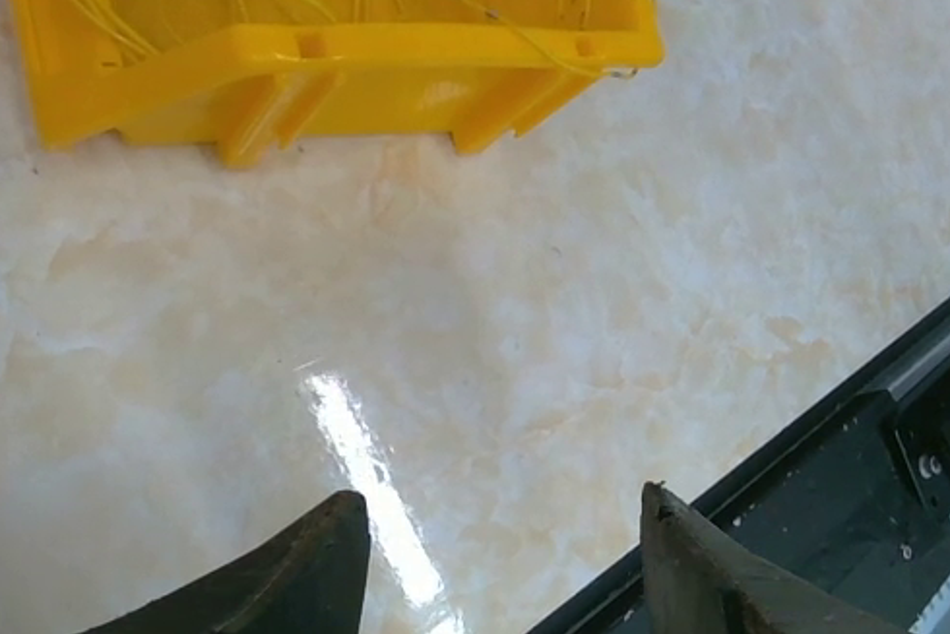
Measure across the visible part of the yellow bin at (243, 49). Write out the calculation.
Actual size ≈ 18.2 cm
Edge pixels: (26, 55), (662, 55)
Apparent size = 662 - 26 = 636 px
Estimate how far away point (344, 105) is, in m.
0.234
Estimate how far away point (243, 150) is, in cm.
22.5
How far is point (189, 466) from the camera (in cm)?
22.8
